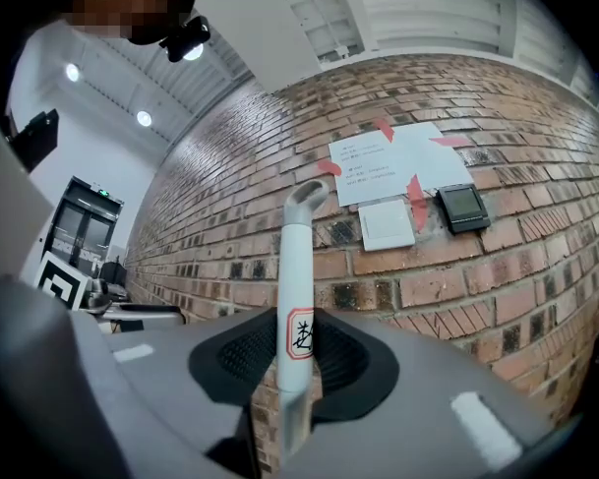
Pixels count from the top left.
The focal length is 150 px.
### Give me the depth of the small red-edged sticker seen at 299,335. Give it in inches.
3.6 in.

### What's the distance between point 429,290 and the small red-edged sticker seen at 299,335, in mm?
That's roughly 226 mm.

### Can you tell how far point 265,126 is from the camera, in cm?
It's 58.8 cm away.

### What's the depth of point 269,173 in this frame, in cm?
That's 43.9 cm.

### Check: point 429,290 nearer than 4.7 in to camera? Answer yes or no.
no

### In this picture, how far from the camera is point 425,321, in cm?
17.5 cm.

